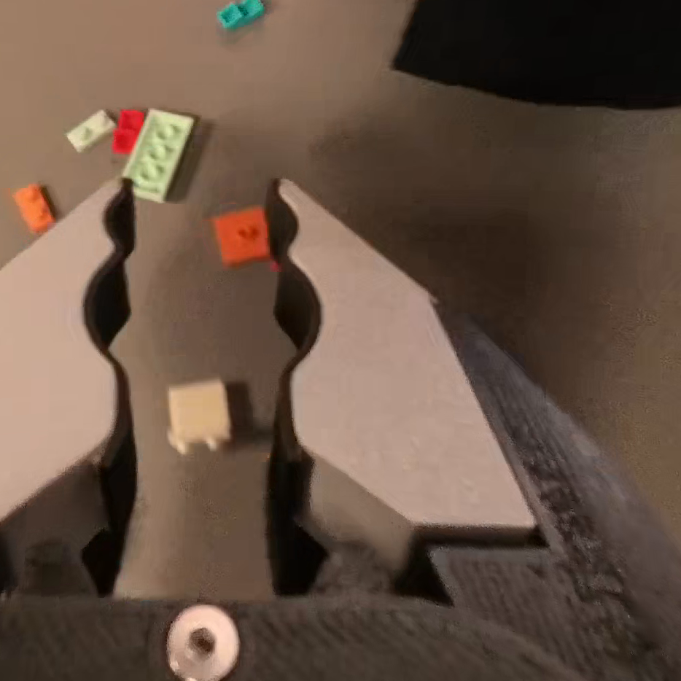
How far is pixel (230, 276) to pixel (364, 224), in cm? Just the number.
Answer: 4.6
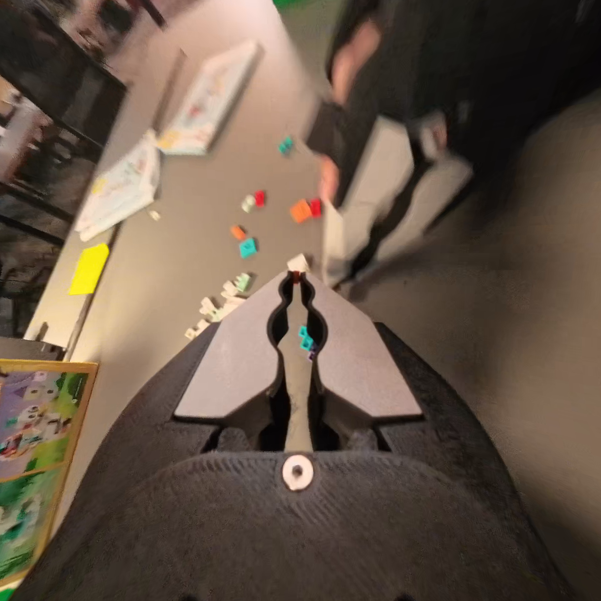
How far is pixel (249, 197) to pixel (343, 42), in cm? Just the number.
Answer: 16.1
